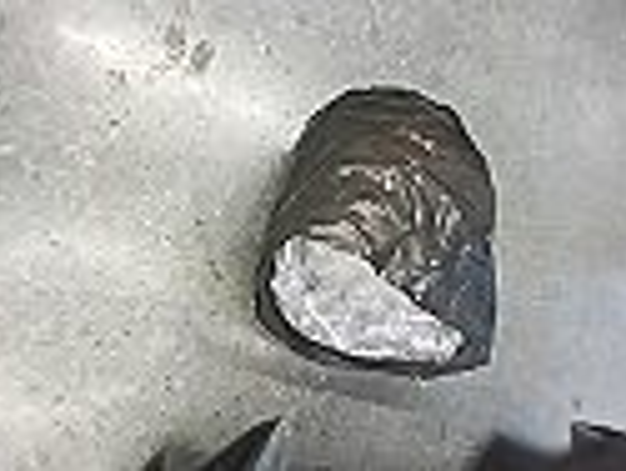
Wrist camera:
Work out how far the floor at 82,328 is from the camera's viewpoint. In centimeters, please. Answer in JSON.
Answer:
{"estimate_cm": 55.8}
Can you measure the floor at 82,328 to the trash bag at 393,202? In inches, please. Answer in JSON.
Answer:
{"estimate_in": 15.5}
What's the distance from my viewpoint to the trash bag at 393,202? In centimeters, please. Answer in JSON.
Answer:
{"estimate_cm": 43.5}
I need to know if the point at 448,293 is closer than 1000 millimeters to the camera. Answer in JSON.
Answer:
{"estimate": true}
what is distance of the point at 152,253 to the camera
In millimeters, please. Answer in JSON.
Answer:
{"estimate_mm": 590}
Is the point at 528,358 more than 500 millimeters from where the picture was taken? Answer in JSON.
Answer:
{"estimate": true}
